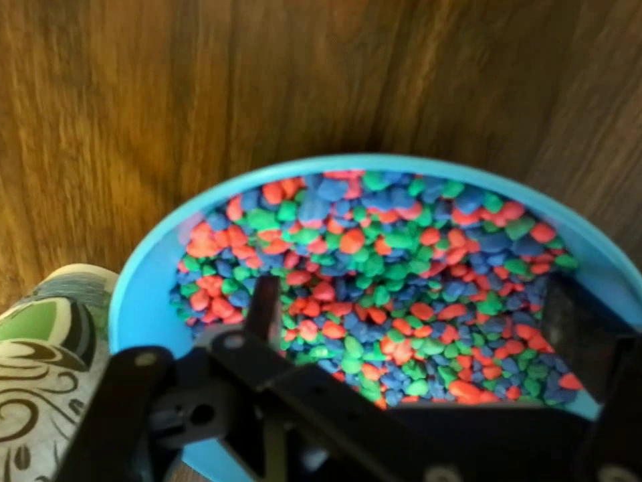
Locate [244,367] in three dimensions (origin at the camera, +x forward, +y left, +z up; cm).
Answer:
(10.6, 1.7, -2.7)

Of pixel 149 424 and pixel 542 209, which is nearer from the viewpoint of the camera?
pixel 149 424

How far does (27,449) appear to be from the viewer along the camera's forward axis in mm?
159

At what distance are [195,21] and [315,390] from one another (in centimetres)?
13.2

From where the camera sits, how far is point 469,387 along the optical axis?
19.3 centimetres

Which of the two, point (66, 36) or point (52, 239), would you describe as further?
point (52, 239)

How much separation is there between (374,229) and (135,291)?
77 mm

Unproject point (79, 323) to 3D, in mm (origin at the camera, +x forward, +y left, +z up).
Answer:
(204, 101, -34)

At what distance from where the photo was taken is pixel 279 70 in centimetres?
17.1

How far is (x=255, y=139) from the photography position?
0.187 meters

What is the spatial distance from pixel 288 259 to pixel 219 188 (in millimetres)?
44

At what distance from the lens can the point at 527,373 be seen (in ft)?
0.606

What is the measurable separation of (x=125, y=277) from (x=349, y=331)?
0.273ft

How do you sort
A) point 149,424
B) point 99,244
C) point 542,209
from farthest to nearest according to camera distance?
point 99,244
point 542,209
point 149,424

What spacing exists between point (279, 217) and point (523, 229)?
2.82 inches

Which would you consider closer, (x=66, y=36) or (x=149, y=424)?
(x=149, y=424)

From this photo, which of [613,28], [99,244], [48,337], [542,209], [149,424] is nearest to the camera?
[149,424]

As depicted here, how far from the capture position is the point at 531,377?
0.597 feet

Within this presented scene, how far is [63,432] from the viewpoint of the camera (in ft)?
0.563

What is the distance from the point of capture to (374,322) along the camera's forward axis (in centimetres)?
18.3

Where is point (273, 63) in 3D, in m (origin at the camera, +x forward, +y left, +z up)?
(0.170, 0.016, 0.061)

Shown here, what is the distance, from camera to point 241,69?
17.2 cm

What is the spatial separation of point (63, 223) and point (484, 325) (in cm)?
18.6
